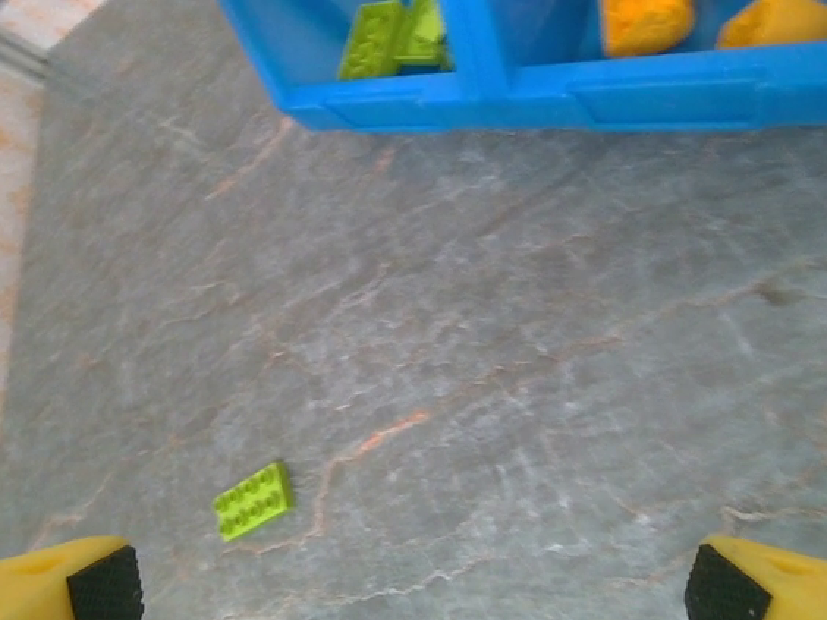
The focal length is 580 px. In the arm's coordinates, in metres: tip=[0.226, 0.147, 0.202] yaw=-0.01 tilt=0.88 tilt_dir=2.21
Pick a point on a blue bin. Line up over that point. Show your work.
Blue bin: at (533, 69)
Spot straight below the gripper: (671, 504)
Gap right in the image ≈ -0.029 m
Gap up in the image ≈ 0.188 m
Image right, in the arm's axes = (cos(yaw), sin(yaw)) = (cos(-0.01), sin(-0.01)) = (1.000, -0.010)
Image up, in the arm's axes = (-sin(yaw), cos(yaw)) = (0.010, 1.000)
Move = gap right × image right + gap up × image up = -0.029 × (1.000, -0.010) + 0.188 × (0.010, 1.000) = (-0.027, 0.188) m
Goal = tip + move = (0.226, 0.147) + (-0.027, 0.188) = (0.199, 0.335) m
Length of the move = √((-0.027)² + 0.188²) = 0.190 m
Already lined up (within 0.02 m)? 0.190 ≥ 0.02, so no
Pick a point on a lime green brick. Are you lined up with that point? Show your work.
Lime green brick: at (263, 497)
Spot straight below the gripper: (671, 504)
Gap right in the image ≈ -0.246 m
Gap up in the image ≈ -0.003 m
Image right, in the arm's axes = (cos(yaw), sin(yaw)) = (cos(-0.01), sin(-0.01)) = (1.000, -0.010)
Image up, in the arm's axes = (-sin(yaw), cos(yaw)) = (0.010, 1.000)
Move = gap right × image right + gap up × image up = -0.246 × (1.000, -0.010) + (-0.003) × (0.010, 1.000) = (-0.246, -0.001) m
Goal = tip + move = (0.226, 0.147) + (-0.246, -0.001) = (-0.020, 0.146) m
Length of the move = √((-0.246)² + (-0.001)²) = 0.246 m
Lined up (within 0.02 m)? 0.246 ≥ 0.02, so no
